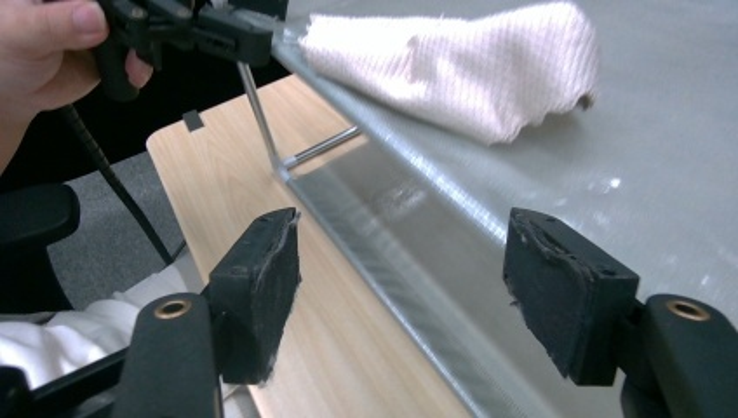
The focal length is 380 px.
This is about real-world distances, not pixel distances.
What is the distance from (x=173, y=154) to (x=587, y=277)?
501 mm

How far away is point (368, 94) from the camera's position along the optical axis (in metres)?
0.188

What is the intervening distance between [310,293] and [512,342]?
16.9 cm

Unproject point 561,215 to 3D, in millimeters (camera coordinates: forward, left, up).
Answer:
(129, -66, -2)

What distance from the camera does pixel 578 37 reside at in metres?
0.148

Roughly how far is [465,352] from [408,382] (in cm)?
4.9

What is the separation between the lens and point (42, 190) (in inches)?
16.75

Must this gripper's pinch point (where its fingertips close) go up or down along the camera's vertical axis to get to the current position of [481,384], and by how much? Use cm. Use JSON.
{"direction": "down", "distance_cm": 12.0}

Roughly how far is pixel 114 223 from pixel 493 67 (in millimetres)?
1399

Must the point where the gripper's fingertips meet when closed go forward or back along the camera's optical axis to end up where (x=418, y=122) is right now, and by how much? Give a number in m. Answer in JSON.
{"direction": "forward", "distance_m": 0.064}

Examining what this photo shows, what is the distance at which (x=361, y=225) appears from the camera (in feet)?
1.225

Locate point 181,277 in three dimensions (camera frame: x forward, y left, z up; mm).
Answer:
(405, 200, -74)

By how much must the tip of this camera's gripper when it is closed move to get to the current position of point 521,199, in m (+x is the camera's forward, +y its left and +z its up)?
(0.022, -0.046, 0.010)

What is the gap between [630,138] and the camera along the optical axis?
0.161 metres

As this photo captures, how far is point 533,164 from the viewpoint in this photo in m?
0.156

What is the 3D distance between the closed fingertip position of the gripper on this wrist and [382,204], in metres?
0.275

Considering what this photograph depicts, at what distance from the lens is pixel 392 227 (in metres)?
0.368

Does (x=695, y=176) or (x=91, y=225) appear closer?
(x=695, y=176)

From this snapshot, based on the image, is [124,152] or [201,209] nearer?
[201,209]

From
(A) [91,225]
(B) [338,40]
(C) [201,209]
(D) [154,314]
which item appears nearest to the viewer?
(D) [154,314]

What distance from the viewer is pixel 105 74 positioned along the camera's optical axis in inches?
10.36

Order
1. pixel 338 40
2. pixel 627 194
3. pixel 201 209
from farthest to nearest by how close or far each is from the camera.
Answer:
pixel 201 209
pixel 338 40
pixel 627 194

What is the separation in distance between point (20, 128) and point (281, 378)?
263 mm

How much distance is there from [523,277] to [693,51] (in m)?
0.197

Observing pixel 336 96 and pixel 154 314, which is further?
pixel 336 96

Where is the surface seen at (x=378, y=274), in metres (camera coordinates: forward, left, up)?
(0.337, -0.009, -0.058)

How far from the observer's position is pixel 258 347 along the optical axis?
0.070 meters
